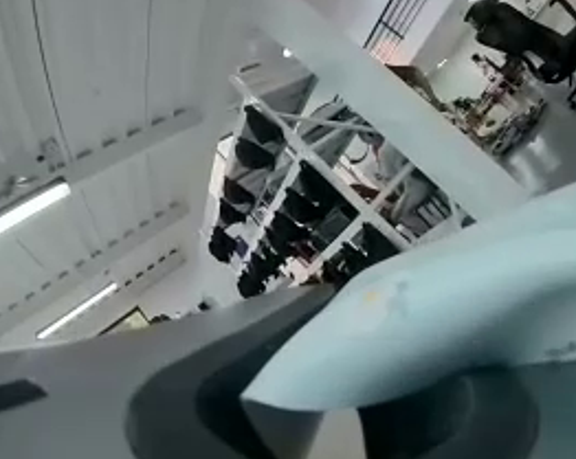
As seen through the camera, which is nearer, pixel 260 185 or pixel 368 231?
pixel 368 231

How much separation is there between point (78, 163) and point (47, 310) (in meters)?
2.654

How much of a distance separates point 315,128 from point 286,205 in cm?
50.9

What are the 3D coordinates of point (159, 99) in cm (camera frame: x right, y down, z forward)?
(-113.7, -105.3, 267.8)

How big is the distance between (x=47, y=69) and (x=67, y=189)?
0.868 m

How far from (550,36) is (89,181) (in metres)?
3.632

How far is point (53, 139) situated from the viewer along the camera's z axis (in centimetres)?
222.0

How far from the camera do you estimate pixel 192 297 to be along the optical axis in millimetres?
5649

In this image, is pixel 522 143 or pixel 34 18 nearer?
pixel 34 18

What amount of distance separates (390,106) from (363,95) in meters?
0.157

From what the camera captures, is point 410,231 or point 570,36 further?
point 410,231

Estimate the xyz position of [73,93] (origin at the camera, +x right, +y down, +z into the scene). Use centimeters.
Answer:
(-150.1, -83.1, 200.7)

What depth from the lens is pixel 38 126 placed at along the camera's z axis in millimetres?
2024

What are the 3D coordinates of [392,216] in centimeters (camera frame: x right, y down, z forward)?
(101.9, -10.3, 322.6)

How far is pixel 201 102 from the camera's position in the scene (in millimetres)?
2940

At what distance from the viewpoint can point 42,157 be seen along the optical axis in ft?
7.502

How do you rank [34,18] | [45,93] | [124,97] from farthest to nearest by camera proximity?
[124,97] > [45,93] > [34,18]

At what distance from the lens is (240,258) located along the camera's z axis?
298.1cm

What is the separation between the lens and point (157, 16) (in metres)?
1.905

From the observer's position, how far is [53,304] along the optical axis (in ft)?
13.492

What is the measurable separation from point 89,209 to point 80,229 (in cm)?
34.4

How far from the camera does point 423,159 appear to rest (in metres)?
1.629

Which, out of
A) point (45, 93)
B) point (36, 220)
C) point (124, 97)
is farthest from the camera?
point (36, 220)
